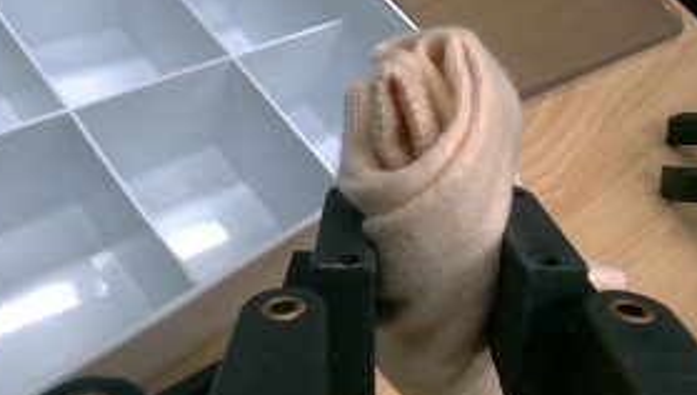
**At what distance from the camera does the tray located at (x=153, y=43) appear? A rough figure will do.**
0.24 m

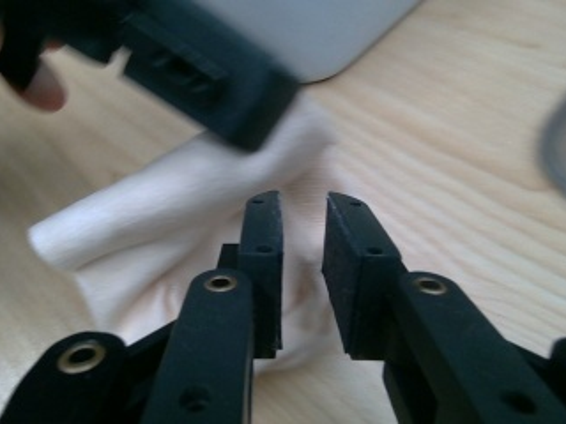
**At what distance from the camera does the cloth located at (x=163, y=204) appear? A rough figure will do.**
0.10 m

